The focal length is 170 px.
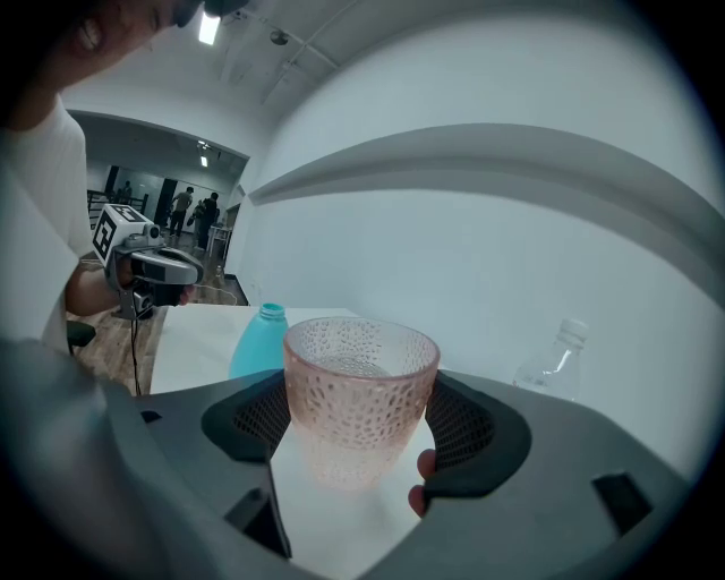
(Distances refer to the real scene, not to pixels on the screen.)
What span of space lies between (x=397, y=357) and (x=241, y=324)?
0.383 m

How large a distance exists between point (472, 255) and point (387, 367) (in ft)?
1.759

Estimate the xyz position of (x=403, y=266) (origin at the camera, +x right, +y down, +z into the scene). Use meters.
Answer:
(0.169, -0.077, 0.648)

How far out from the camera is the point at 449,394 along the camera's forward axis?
2.51 inches

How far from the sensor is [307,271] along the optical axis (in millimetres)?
1108

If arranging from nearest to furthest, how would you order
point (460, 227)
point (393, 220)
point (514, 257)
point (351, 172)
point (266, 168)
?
point (514, 257) < point (460, 227) < point (393, 220) < point (351, 172) < point (266, 168)

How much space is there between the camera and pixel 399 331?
0.326 feet

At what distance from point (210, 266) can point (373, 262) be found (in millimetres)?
3658

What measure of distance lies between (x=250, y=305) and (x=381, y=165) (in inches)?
81.16

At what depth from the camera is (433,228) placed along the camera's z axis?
0.581 m

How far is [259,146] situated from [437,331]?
3.799 meters

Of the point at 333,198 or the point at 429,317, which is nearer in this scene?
the point at 429,317

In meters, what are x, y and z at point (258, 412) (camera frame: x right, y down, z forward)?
(-0.042, 0.052, 0.054)

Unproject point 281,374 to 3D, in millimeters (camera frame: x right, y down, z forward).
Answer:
(-41, 45, 78)

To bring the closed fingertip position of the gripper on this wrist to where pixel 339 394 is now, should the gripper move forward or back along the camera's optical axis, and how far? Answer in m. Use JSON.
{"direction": "back", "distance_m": 0.052}

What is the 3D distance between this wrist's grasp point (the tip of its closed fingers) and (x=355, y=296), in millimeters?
696

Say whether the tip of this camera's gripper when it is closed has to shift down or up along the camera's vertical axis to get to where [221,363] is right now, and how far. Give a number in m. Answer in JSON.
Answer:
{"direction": "down", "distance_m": 0.070}

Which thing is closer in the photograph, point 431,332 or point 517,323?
point 517,323

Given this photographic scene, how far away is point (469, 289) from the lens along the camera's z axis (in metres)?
0.482

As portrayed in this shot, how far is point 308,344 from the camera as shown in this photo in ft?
0.307

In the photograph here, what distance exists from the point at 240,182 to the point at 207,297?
6.855 feet

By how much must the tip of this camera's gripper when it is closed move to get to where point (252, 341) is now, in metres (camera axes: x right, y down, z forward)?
(-0.099, 0.001, 0.039)

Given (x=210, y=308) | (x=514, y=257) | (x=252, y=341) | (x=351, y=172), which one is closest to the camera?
(x=252, y=341)

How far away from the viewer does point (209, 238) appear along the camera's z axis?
323.9cm

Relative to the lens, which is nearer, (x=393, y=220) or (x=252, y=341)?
(x=252, y=341)

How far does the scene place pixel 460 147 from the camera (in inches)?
18.40

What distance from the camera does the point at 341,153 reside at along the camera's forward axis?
0.787 meters
